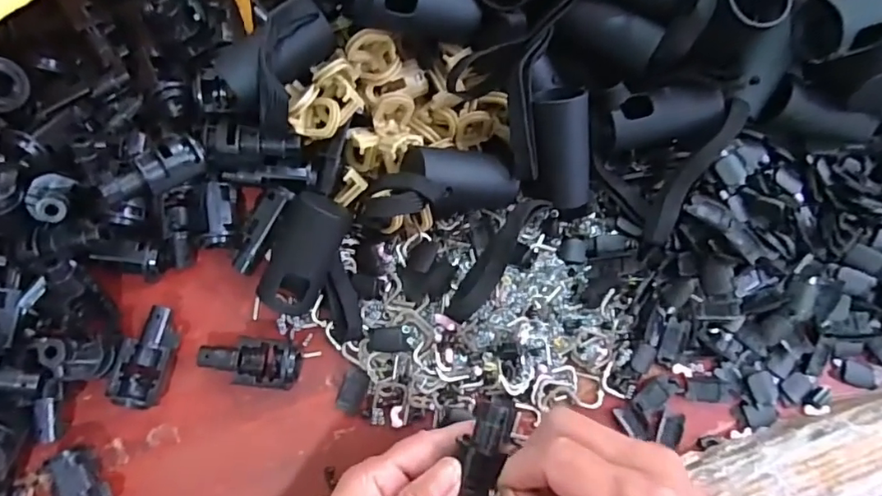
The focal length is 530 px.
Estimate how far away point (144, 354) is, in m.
0.28
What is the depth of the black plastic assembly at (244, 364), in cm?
29.0
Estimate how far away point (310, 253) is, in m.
0.28
